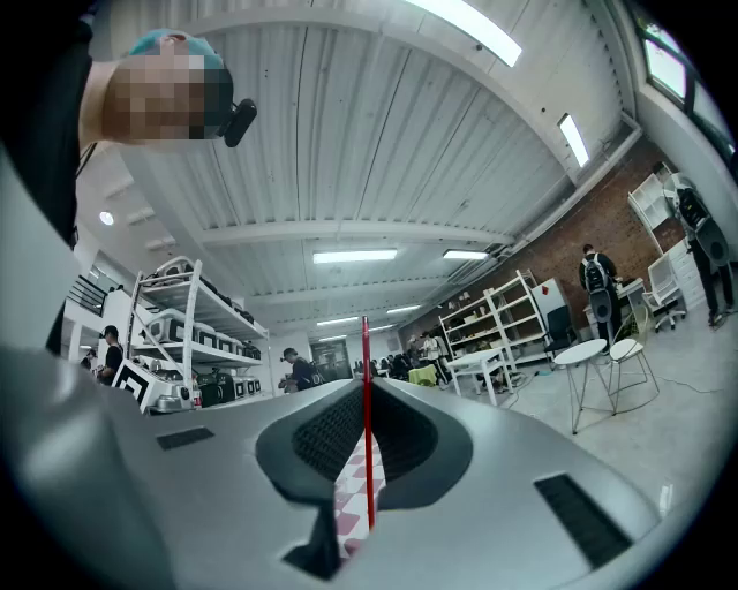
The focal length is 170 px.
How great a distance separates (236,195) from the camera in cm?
142.4

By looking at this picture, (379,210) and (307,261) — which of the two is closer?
(379,210)

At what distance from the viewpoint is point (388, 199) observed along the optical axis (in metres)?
2.012

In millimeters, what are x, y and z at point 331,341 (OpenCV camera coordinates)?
(-1234, 1643, 5766)

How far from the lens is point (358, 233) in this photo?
2.196 m

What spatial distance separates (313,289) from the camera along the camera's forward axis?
379.6 centimetres

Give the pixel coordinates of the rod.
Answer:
(367, 425)

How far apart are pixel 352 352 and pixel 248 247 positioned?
455.3 cm

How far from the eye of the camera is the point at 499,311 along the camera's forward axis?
360.7 cm

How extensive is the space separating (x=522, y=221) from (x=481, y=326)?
2.884 m

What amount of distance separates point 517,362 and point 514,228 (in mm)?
2994

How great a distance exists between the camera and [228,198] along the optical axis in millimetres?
1412

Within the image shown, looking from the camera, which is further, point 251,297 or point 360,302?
point 360,302

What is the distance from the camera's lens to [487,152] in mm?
1469

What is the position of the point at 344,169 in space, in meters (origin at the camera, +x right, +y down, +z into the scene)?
(-0.237, -1.251, 1.536)

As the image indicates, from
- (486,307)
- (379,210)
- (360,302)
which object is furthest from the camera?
(360,302)

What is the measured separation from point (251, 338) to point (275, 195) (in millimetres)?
2117

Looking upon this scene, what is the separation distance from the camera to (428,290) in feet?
17.952
